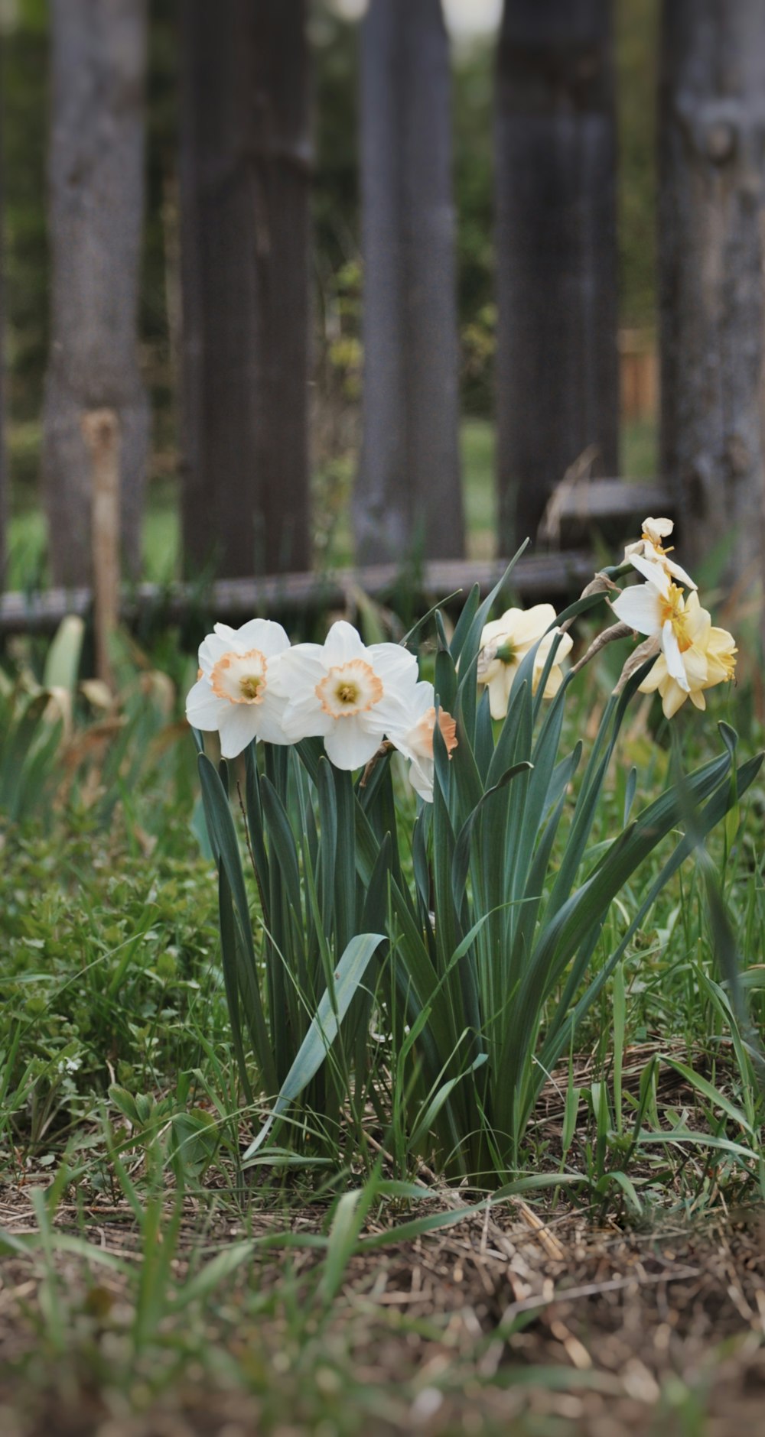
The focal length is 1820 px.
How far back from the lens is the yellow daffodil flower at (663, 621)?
1094 mm

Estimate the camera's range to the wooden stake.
2303 mm

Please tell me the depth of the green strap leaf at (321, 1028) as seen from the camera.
1092 mm

